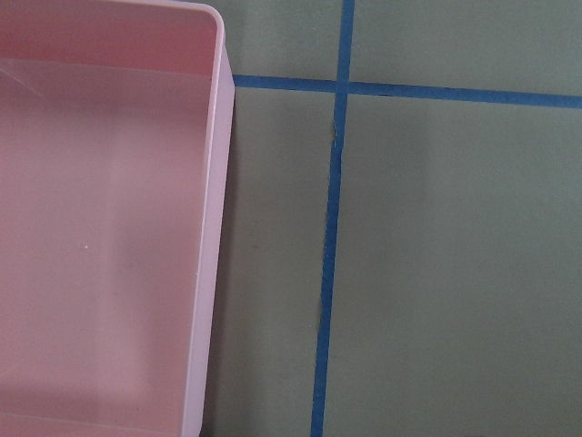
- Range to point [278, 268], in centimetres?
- About 35.7 cm
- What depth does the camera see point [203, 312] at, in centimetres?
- About 29.3 cm
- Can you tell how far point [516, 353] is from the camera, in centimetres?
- About 35.3 cm
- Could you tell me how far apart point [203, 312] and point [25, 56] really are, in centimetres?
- About 26.8 cm
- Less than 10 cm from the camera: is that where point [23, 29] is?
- Nope
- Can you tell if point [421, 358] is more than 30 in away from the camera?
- Nope
